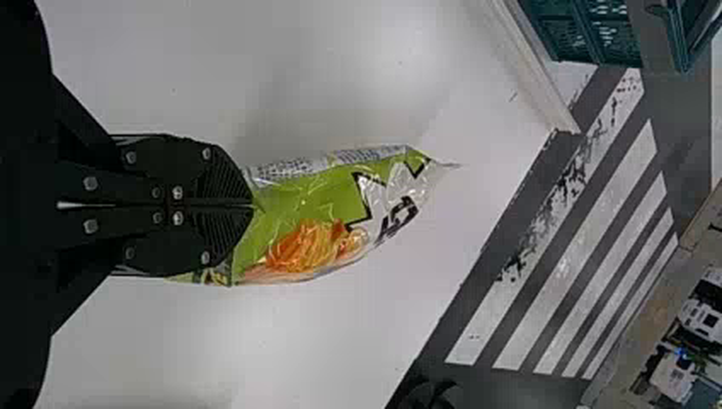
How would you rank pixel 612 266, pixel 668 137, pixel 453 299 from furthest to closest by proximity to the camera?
pixel 612 266 → pixel 668 137 → pixel 453 299

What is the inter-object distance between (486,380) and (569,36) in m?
3.018

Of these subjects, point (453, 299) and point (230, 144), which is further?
point (453, 299)

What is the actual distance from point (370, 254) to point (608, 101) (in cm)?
247.8

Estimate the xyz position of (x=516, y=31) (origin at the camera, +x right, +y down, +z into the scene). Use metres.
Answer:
(0.168, -0.192, 0.412)

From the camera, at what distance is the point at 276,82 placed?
0.323 meters

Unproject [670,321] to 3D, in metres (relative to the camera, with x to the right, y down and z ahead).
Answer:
(5.117, 1.997, 6.186)

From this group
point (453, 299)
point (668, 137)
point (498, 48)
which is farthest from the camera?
point (668, 137)

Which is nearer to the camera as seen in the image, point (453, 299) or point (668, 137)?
point (453, 299)

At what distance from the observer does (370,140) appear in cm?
40.4

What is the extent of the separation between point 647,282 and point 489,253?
4.118 meters

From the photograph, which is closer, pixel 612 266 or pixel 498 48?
pixel 498 48

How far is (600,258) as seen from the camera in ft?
11.021

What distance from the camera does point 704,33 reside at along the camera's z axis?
41.9 centimetres

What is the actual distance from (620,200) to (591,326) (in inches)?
69.84

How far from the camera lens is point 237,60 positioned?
299 mm

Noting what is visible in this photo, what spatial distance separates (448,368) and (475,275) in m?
0.731

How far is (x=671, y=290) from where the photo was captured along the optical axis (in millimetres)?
5650

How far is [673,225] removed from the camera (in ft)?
14.795

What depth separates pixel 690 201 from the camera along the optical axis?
454.6cm

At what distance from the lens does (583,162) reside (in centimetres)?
241.9

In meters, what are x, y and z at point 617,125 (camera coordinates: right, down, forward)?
(1.711, -0.531, 2.506)

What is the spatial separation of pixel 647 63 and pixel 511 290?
2337 millimetres
